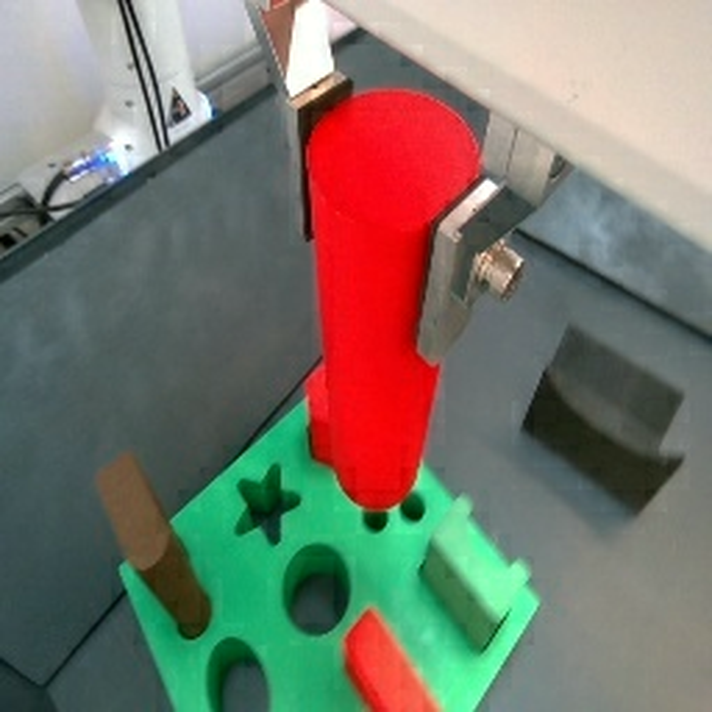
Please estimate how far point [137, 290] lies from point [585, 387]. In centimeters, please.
~46 cm.
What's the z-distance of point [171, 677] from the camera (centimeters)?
~30 cm.
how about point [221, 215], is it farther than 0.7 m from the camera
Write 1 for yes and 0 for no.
0
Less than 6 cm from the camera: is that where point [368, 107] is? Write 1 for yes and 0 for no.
0
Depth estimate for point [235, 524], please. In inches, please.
~14 in.
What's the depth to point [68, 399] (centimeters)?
~36 cm.
